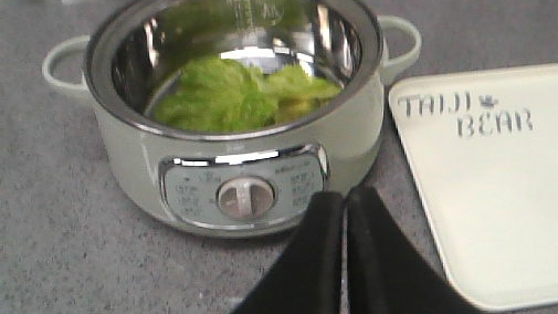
you're the gripper. is the round knob at (244, 197) less than 50 cm from your fingertips? Answer in JSON.
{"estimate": true}
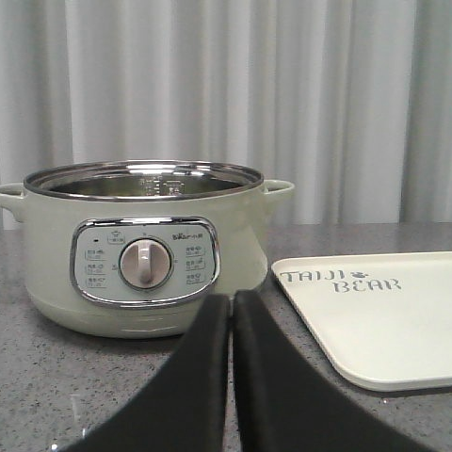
you're the gripper. is the round knob at (145, 264) less than 60 cm from your fingertips? Answer in JSON.
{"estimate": true}
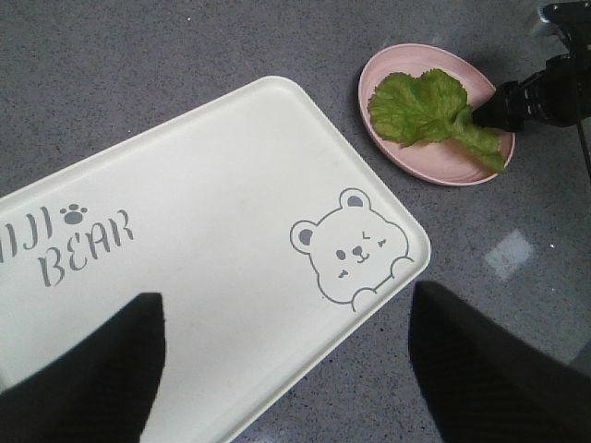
you're the gripper. is the tray at (238, 209) less than 24 cm from your fingertips? Answer in JSON.
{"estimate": false}
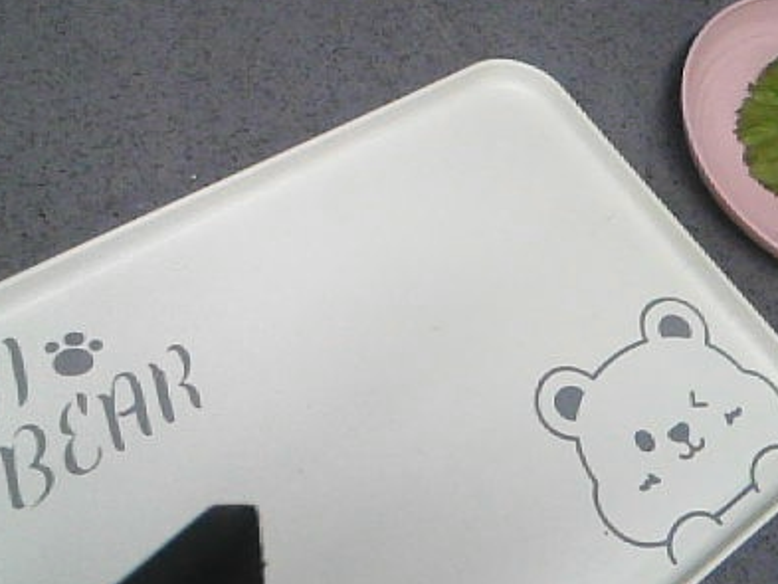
you're the gripper. is the tray at (432, 337) less than 80 cm from your fingertips? Answer in JSON.
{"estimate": true}
